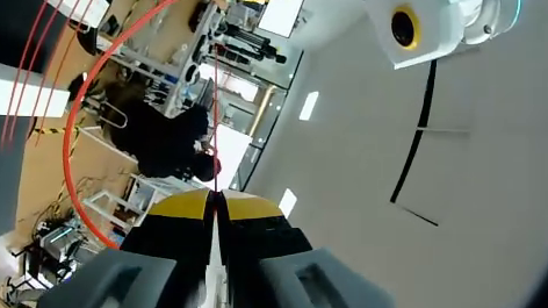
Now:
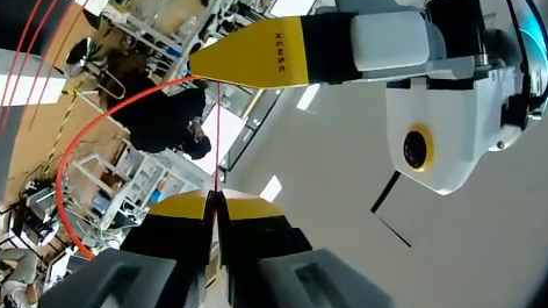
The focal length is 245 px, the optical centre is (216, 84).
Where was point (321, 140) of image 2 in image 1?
[328, 145]
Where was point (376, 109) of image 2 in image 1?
[378, 103]
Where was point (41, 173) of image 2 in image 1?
[52, 213]
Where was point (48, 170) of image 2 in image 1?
[58, 210]
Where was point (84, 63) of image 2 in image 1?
[83, 98]
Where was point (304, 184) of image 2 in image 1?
[319, 190]
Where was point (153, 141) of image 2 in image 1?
[161, 164]
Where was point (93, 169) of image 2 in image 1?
[104, 205]
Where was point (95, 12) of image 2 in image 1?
[93, 24]
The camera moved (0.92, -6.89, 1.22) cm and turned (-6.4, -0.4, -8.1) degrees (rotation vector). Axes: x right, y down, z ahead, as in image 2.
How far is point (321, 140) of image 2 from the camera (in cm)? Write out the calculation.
In image 1: (328, 145)
Lens distortion: too large to triangulate
Estimated depth ≈ 311.0 cm
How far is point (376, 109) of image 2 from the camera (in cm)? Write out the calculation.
In image 1: (378, 103)
Lens distortion: too large to triangulate
Estimated depth ≈ 220.1 cm
